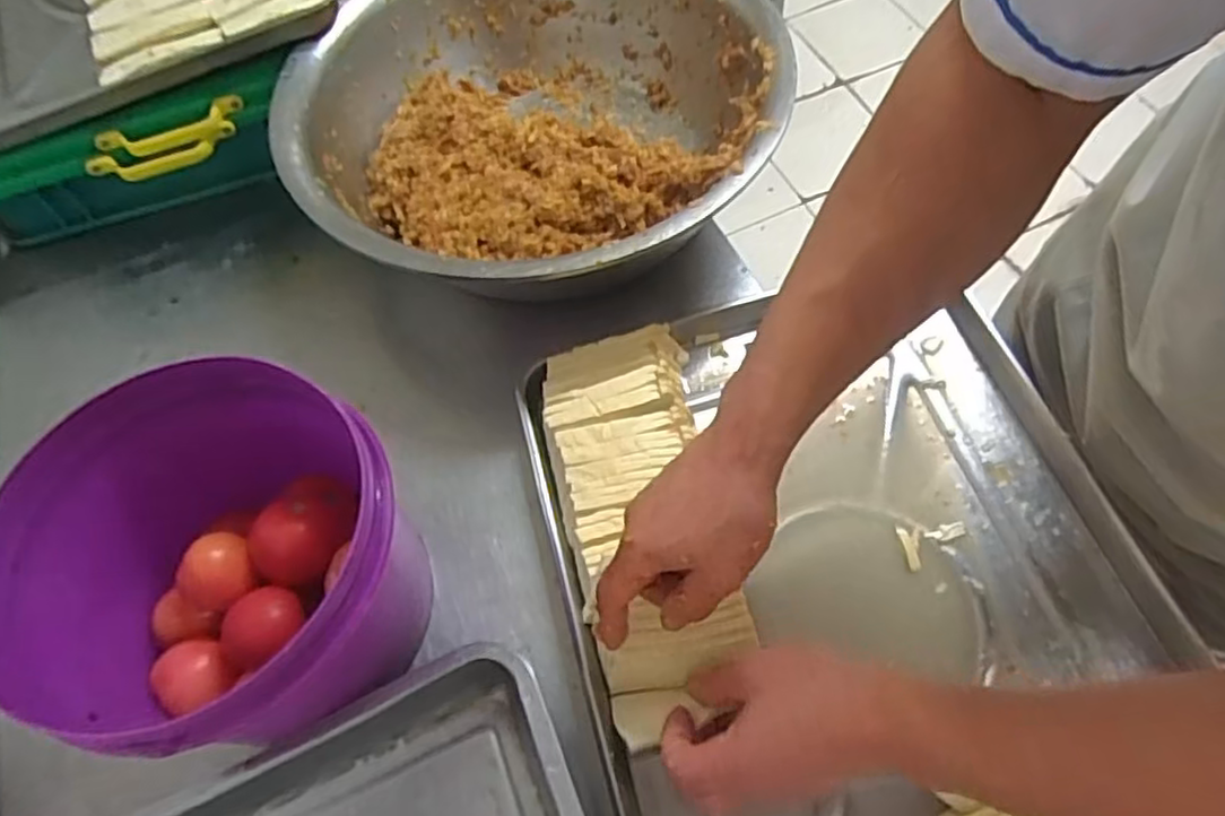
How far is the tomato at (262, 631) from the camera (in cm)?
51.4
